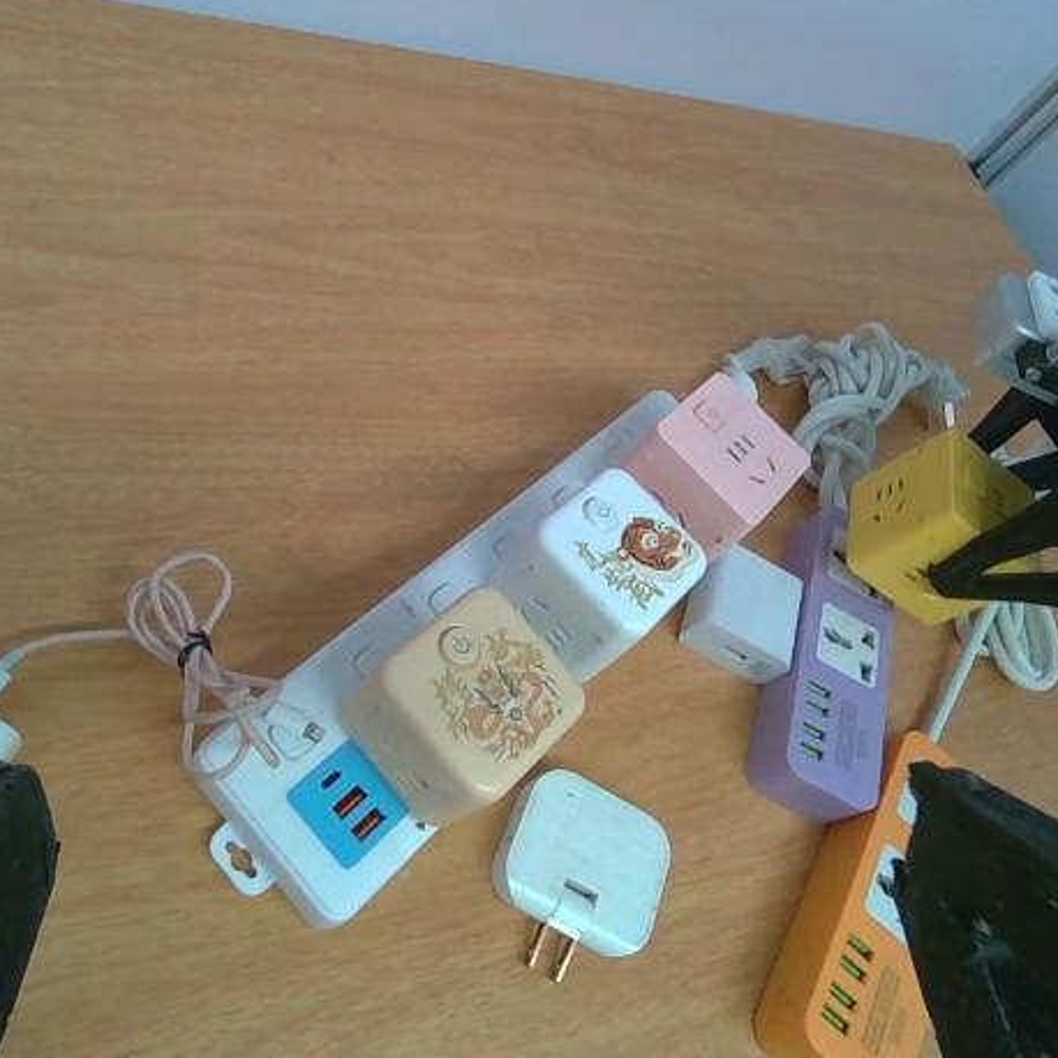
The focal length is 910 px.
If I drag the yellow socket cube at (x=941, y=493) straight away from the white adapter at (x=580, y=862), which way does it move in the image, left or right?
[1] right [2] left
1
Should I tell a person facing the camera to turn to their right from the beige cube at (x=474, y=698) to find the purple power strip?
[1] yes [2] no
2
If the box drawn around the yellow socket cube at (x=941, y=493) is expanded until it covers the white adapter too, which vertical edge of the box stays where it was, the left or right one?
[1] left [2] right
2
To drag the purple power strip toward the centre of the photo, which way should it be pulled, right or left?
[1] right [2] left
2
